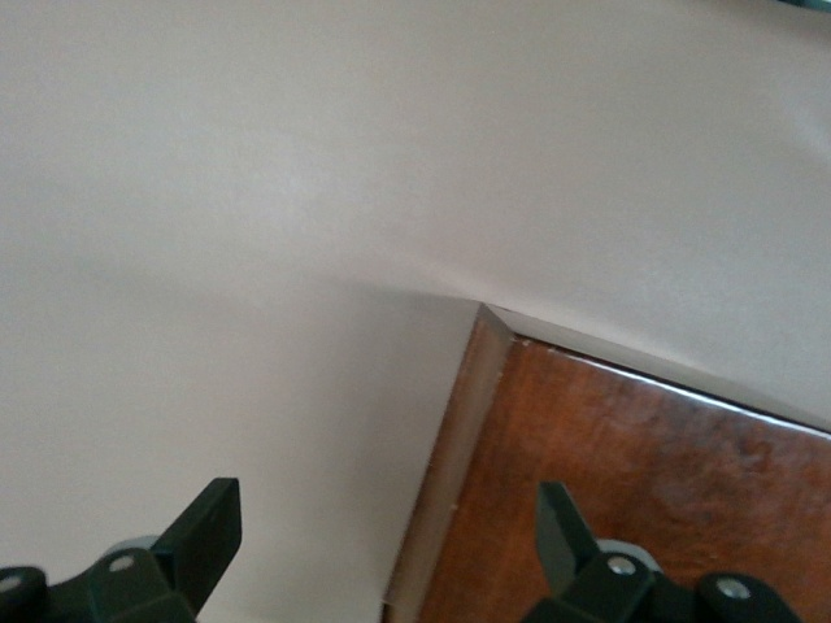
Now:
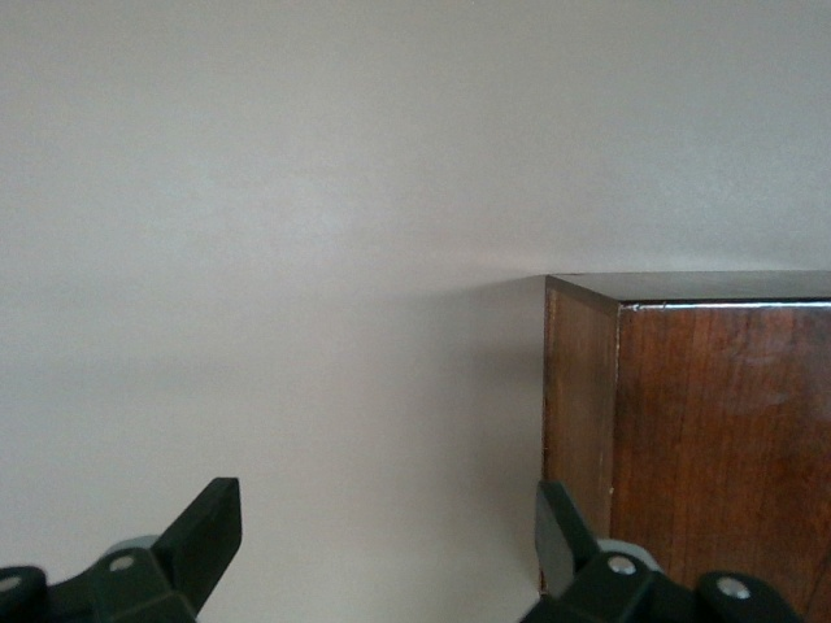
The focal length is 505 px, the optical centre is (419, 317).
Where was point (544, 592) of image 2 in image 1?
[387, 601]
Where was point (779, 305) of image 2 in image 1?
[652, 382]
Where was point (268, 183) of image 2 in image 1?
[250, 130]
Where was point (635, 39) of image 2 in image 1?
[626, 116]
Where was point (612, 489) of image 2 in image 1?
[455, 507]
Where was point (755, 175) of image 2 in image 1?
[693, 274]
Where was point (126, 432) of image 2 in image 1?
[30, 323]
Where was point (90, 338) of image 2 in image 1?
[24, 218]
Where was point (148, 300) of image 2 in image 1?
[96, 201]
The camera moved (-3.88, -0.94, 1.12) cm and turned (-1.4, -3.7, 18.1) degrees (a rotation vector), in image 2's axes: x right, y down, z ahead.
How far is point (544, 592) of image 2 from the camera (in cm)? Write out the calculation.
Match in image 1: (387, 601)
Lens distortion: small
Corrected for the turn = (387, 601) rotated by (1.4, 3.7, -18.1) degrees = (506, 577)
Disparity in x = 506 - 544 = -38 px
Pixels from centre = 506 - 419 = 87 px
Depth = (focal length * move right - pixels from centre * move ahead) / disparity = (505 * (-3.88) - 87 * 1.12) / (-38) = (-1959.4 - 97.44) / (-38) = -2056.84 / (-38) = 54.1 cm
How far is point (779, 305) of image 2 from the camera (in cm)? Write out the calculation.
Match in image 1: (652, 382)
Lens distortion: small
Corrected for the turn = (652, 382) rotated by (1.4, 3.7, -18.1) degrees = (699, 288)
Disparity in x = 699 - 779 = -80 px
Pixels from centre = 699 - 419 = 280 px
Depth = (focal length * move right - pixels from centre * move ahead) / disparity = (505 * (-3.88) - 280 * 1.12) / (-80) = (-1959.4 - 313.6) / (-80) = -2273 / (-80) = 28.4 cm
